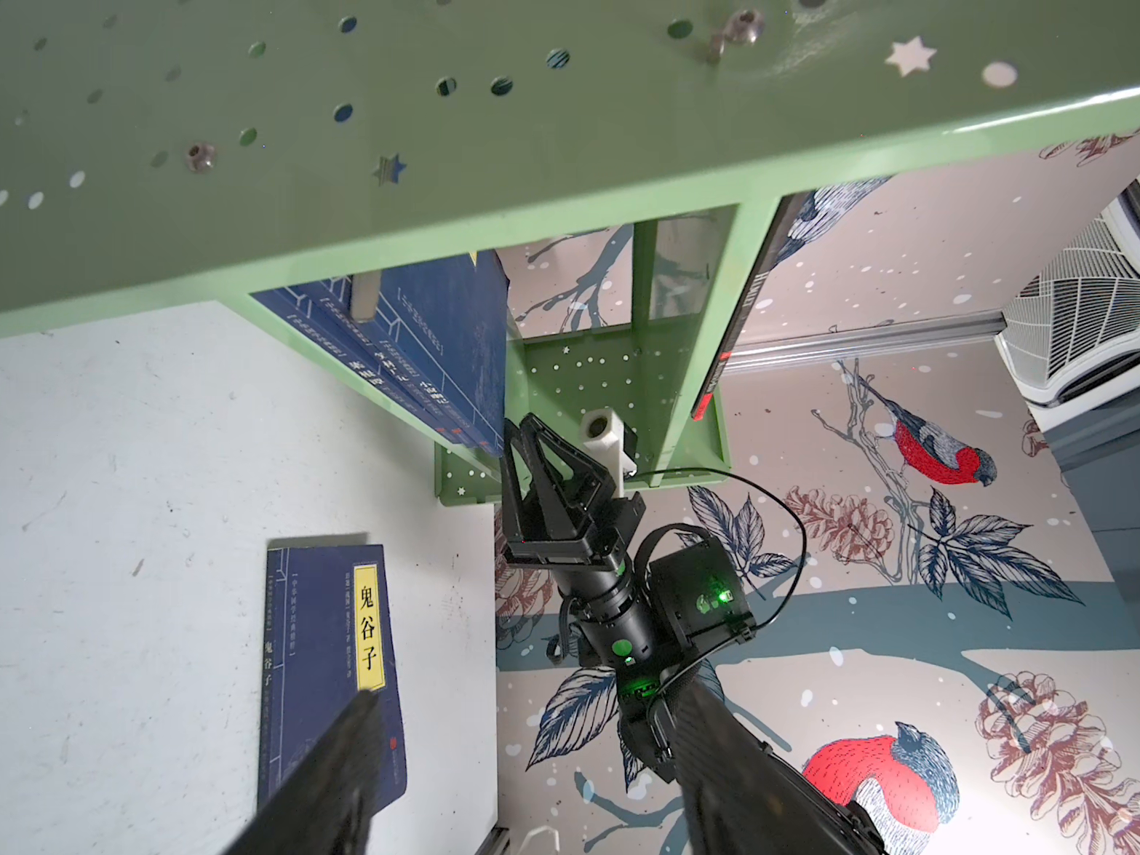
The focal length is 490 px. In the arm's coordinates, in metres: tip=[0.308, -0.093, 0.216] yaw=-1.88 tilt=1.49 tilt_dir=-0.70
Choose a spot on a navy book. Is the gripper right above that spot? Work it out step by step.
Navy book: at (329, 647)
Spot straight below the gripper: left of the picture
Gap right in the picture ≈ 0.228 m
Gap up in the picture ≈ 0.096 m
Picture right, in the arm's axes = (cos(yaw), sin(yaw)) = (cos(-1.88), sin(-1.88)) = (-0.304, -0.953)
Picture up, in the arm's axes = (-sin(yaw), cos(yaw)) = (0.953, -0.304)
Move = gap right × picture right + gap up × picture up = 0.228 × (-0.304, -0.953) + 0.096 × (0.953, -0.304) = (0.022, -0.246) m
Goal = tip + move = (0.308, -0.093) + (0.022, -0.246) = (0.330, -0.339) m
Distance to move = √(0.022² + (-0.246)²) = 0.247 m
Lined up (within 0.02 m)? 0.247 ≥ 0.02, so no
